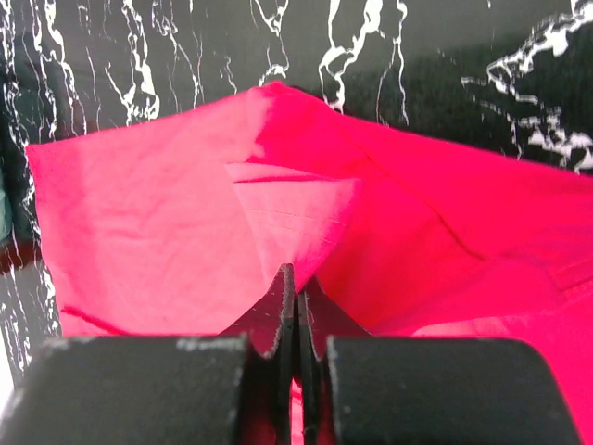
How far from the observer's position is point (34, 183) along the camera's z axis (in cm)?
48.3

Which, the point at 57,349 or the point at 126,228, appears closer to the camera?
the point at 57,349

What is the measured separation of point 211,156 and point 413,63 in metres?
0.17

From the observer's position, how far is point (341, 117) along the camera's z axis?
0.778 feet

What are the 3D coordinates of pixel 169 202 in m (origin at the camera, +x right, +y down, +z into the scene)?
(-0.125, -0.023, 0.345)

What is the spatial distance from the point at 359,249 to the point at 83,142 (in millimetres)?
352

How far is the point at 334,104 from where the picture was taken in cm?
24.1

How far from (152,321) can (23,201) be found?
30.7cm

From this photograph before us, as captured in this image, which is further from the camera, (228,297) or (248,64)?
(228,297)

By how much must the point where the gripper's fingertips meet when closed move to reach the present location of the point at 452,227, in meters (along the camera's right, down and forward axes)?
(0.092, -0.019, 0.065)

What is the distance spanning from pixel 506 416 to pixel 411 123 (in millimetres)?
208

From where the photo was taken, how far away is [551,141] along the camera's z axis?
18.2 centimetres

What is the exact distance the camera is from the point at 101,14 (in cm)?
35.3

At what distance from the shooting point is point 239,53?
27.4cm

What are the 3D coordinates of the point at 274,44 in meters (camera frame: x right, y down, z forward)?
(-0.018, -0.130, 0.257)

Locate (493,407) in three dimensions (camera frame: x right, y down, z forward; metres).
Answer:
(0.016, 0.015, 0.030)

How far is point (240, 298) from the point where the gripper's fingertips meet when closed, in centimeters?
17.9

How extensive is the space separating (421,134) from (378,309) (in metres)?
0.11

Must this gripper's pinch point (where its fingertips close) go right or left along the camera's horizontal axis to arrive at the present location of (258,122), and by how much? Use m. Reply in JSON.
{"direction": "left", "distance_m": 0.029}

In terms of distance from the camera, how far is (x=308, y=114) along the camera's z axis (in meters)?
0.25

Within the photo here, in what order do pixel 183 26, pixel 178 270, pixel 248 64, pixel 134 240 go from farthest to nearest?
pixel 134 240 > pixel 178 270 > pixel 183 26 > pixel 248 64

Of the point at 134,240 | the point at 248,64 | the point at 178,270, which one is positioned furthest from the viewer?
the point at 134,240

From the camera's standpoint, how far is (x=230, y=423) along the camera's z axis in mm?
31

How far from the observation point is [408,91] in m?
0.21

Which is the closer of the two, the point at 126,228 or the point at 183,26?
the point at 183,26

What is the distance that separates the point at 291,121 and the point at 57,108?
33.9cm

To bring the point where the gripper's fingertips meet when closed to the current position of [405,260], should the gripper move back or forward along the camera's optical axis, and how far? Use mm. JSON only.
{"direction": "forward", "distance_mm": 77}
